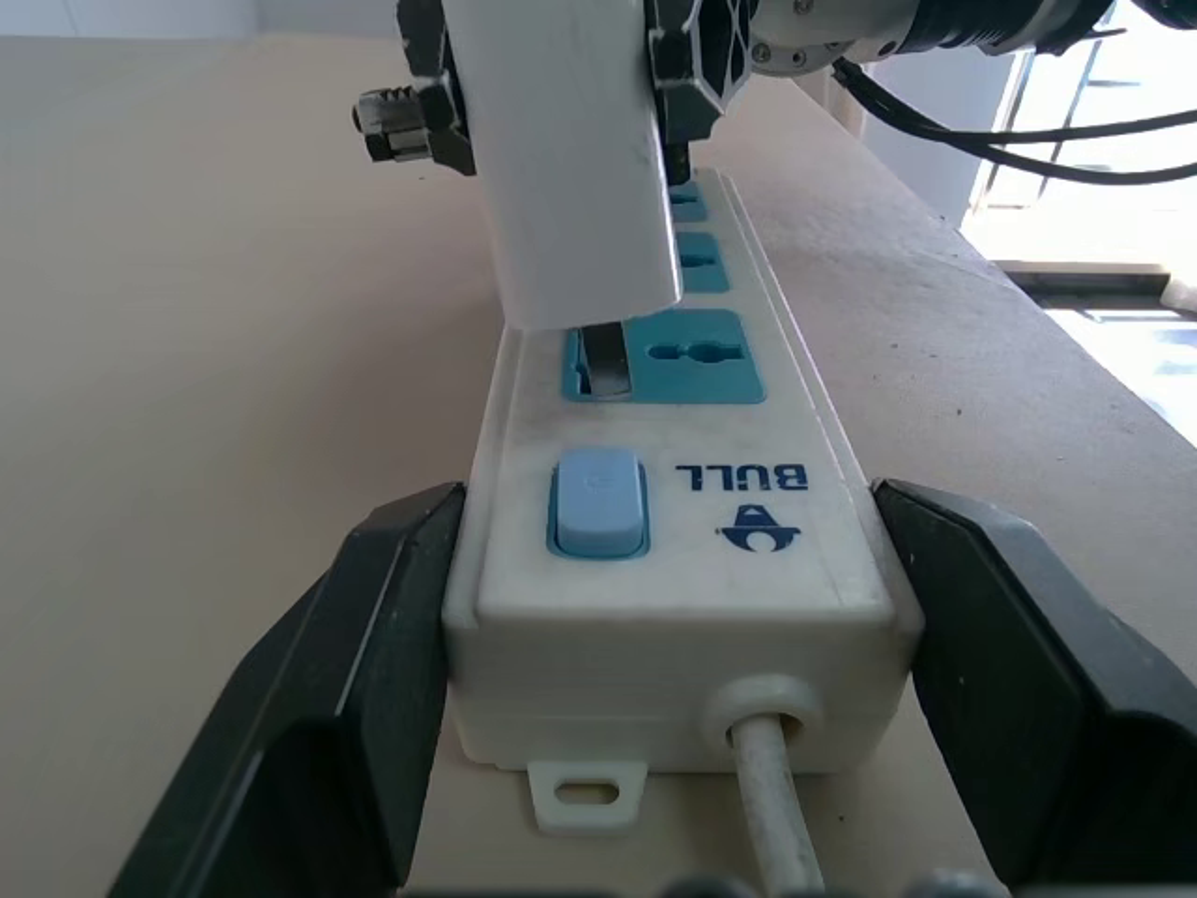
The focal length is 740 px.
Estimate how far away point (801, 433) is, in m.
0.113
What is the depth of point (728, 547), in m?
0.092
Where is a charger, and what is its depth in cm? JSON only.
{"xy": [571, 150], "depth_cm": 8.5}
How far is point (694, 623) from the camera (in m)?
0.083
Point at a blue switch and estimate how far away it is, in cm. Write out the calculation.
Location: (593, 506)
Edges: (552, 503), (646, 503)
Span in pixels = 646 − 552 = 94 px
Physical span ≈ 1.2 cm
Distance from the camera = focal length × physical span / span in pixels = 740 × 1.2 / 94 = 9.4 cm
